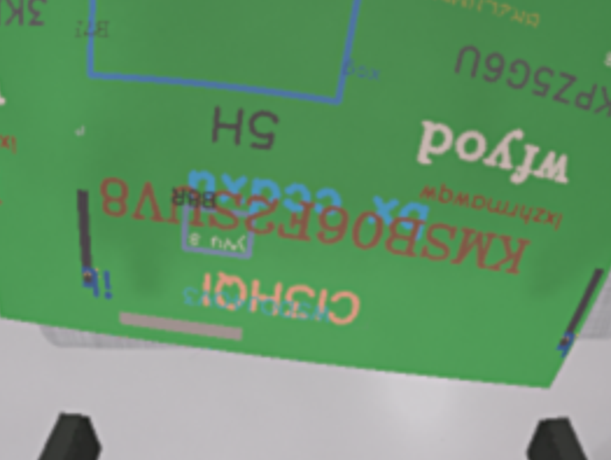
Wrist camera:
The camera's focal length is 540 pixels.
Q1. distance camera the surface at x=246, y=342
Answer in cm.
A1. Its depth is about 15.8 cm.

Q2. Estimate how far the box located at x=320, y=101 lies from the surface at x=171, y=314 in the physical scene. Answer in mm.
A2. That's roughly 74 mm.

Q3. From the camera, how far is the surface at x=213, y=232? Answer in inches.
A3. 5.6 in or so.

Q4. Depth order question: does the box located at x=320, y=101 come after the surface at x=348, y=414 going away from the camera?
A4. no

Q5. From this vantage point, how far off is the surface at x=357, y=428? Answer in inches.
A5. About 8.3 in from the camera.

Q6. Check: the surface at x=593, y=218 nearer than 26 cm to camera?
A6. yes

